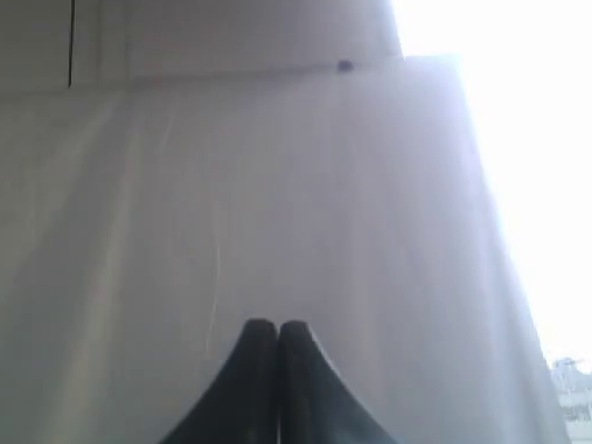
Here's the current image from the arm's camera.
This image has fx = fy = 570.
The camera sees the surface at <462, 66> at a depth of 737 millimetres.
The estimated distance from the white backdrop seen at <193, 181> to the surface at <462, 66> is 371 millimetres.
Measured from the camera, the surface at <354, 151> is 718 millimetres away.
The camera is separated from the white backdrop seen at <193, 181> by 701 millimetres.
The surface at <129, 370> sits 605 millimetres from the camera.
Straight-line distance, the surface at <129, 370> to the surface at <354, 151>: 366 millimetres.
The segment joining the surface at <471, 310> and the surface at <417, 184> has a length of 159 millimetres.
